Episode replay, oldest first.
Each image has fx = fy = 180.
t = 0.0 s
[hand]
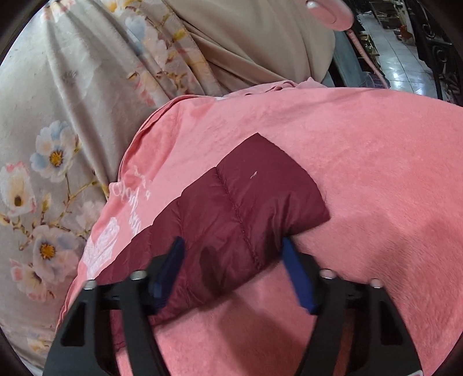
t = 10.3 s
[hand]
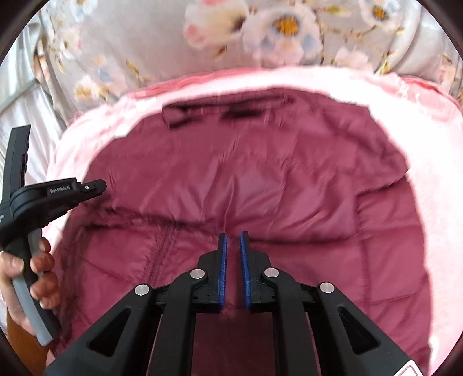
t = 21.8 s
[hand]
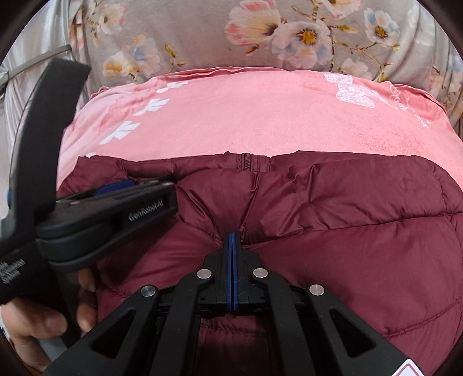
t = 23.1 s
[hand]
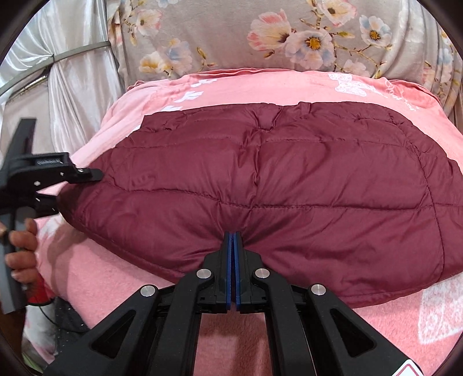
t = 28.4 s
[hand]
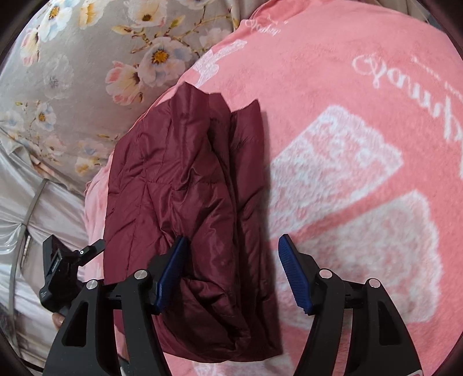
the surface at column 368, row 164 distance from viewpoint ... 10.0 centimetres
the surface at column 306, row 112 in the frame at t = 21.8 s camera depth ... 27.8 centimetres
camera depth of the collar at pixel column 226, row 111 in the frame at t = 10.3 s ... 28.7 centimetres
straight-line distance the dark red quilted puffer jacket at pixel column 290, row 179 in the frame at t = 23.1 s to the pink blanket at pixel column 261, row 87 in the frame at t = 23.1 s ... 50.7 centimetres
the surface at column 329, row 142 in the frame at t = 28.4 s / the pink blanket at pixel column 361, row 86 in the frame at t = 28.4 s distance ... 8.1 centimetres
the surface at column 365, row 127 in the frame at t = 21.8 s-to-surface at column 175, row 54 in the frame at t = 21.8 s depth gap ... 25.1 centimetres
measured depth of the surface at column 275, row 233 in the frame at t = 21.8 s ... 10.5 centimetres
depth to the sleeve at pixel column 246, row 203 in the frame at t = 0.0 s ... 14.0 centimetres
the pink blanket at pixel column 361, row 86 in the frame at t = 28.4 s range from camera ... 11.9 centimetres
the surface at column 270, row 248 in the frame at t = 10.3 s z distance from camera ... 13.9 centimetres
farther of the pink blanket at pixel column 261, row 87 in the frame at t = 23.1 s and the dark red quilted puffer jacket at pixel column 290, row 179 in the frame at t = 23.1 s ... the pink blanket
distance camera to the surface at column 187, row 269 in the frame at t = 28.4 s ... 10.9 centimetres
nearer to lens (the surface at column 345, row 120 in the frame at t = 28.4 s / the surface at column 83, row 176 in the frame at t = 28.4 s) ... the surface at column 345, row 120 in the frame at t = 28.4 s
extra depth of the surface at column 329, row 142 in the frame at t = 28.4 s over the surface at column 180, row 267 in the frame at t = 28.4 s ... 3.0 centimetres
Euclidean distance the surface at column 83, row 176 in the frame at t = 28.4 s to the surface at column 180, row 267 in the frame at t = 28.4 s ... 111.1 centimetres
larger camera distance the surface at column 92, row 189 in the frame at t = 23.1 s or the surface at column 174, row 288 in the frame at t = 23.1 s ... the surface at column 92, row 189 in the frame at t = 23.1 s
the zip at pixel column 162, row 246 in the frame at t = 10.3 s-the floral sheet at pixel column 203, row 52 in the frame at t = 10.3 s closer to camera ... the zip
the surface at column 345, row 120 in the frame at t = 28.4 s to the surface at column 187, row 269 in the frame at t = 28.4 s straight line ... 17.0 centimetres
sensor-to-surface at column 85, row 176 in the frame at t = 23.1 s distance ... 15.7 centimetres
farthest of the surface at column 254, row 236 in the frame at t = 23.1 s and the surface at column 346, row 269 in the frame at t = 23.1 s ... the surface at column 254, row 236 in the frame at t = 23.1 s
